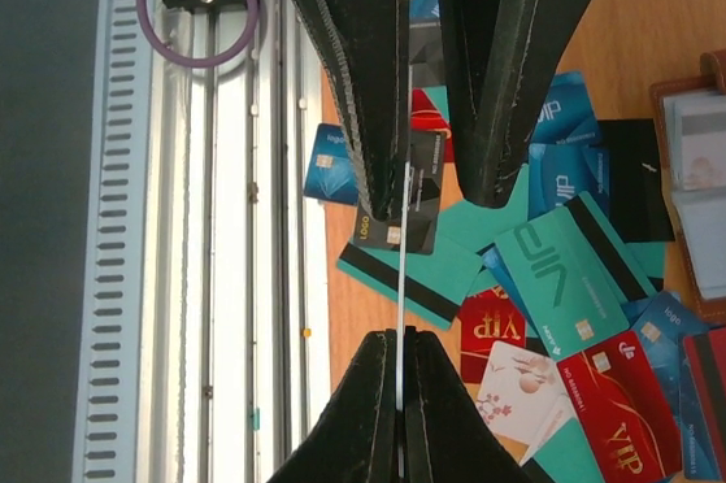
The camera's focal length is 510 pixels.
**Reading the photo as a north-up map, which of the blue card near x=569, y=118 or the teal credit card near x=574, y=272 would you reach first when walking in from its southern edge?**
The teal credit card

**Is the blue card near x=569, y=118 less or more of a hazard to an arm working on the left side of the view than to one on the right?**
Less

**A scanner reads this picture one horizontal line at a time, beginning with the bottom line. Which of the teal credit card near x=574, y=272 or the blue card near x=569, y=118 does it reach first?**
The teal credit card

